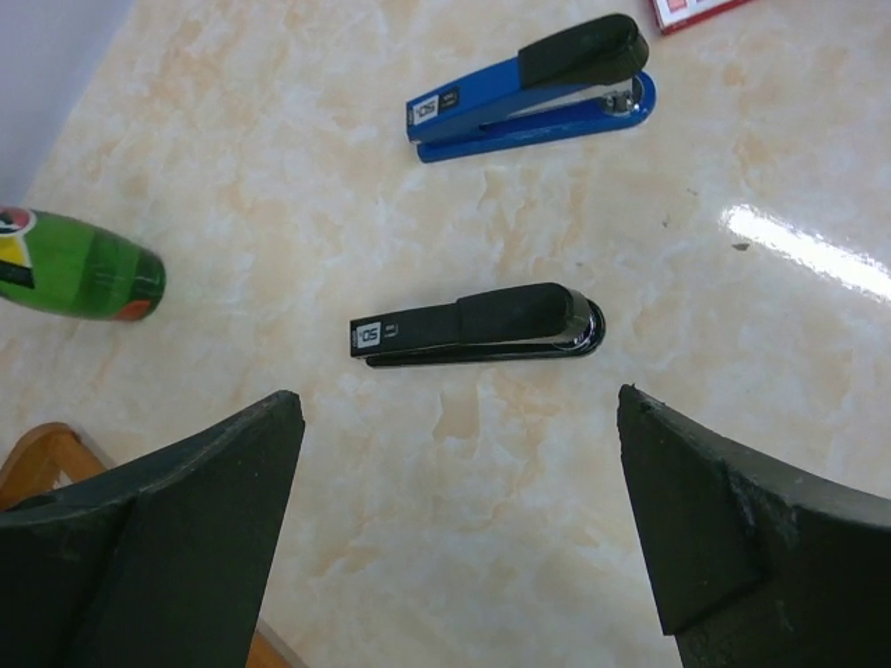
Query: sideways move needed to align with the blue stapler at (577,82)?
[A] left 6.4 centimeters
[B] right 6.4 centimeters
Result: [B] right 6.4 centimeters
Query: If the gripper moves 9.1 centimeters in the direction it points, is it still short of the blue stapler at (577,82), or not?
[A] No
[B] Yes
Result: [B] Yes
